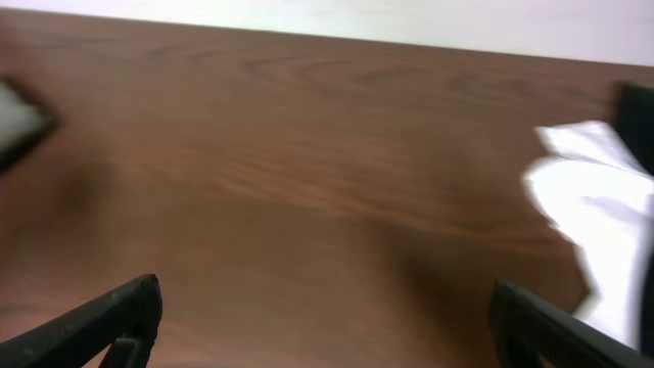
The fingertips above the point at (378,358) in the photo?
Yes
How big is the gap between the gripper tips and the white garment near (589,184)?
Approx. 15.7 inches
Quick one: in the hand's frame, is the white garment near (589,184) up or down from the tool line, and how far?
3.2 inches down
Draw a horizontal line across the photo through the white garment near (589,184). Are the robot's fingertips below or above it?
Below
